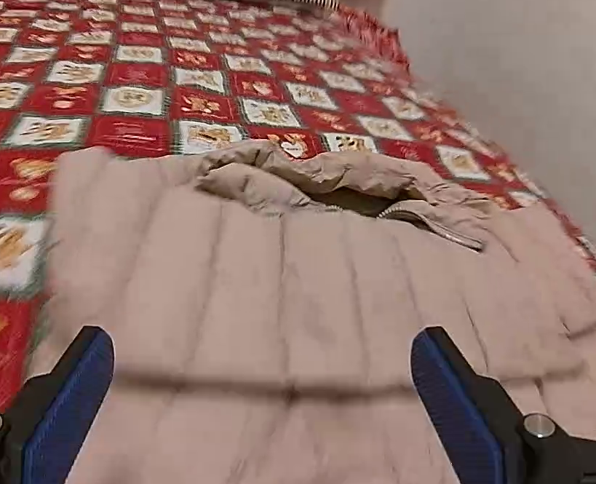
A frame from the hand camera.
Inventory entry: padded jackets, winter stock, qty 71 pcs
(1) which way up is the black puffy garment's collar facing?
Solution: The puffy garment isn't black, it's a pinkish beige.
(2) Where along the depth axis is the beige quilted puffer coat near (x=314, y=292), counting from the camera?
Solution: It's roughly 28.8 centimeters from the lens.
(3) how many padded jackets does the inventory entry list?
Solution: 71 pcs
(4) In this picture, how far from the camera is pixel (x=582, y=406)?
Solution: It's 24.9 centimeters away.
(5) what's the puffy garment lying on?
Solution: a red and white checked cloth
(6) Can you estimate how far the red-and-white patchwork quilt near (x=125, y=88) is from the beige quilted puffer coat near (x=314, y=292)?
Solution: It comes to 42.1 centimeters.
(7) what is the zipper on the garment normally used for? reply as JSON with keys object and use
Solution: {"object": "zipper", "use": "fastening and opening the garment"}
